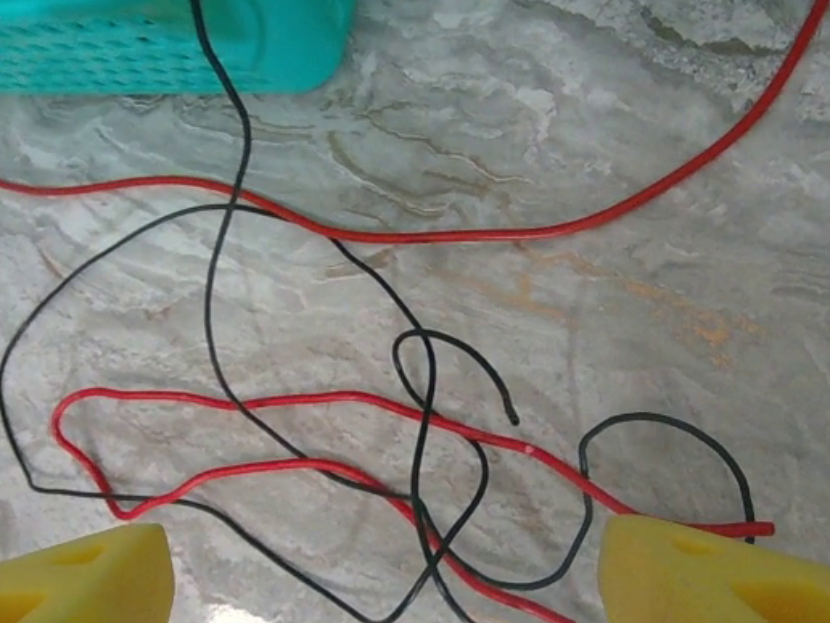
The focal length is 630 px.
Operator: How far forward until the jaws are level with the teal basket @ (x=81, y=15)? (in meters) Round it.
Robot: 0.06 meters
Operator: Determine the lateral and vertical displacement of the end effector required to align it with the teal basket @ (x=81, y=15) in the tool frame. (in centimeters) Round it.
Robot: Left 6 centimeters and up 7 centimeters
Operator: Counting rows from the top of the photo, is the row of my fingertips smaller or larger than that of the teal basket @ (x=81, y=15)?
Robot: Larger
